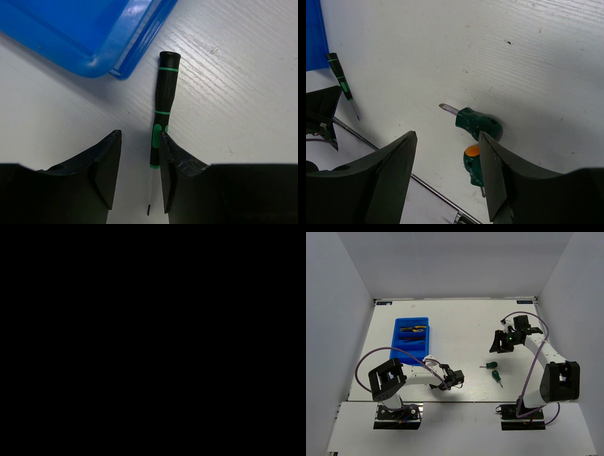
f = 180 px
The metal rail seen at (x=430, y=188), left of the hand or right of it?
left
remaining gripper advance to the metal rail seen at (x=430, y=188) (cm)?
~3.5cm
